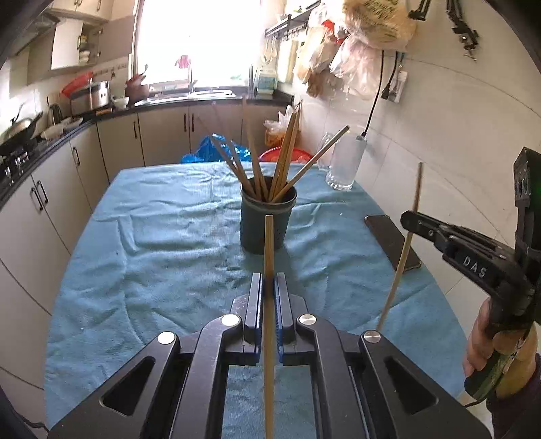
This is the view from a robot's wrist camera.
Give the depth of the surface at (x=299, y=170) relative to the camera.

around 0.60 metres

Which one's nearer, the surface at (x=222, y=121) or the surface at (x=226, y=74)?

the surface at (x=222, y=121)

Work out how far the surface at (x=233, y=111) is from the camera's viewpoint.

around 1.24 metres

From the camera, how far is the surface at (x=273, y=114)?

around 1.32 metres

Find the distance between the surface at (x=222, y=121) and the surface at (x=299, y=170).

around 0.96 metres

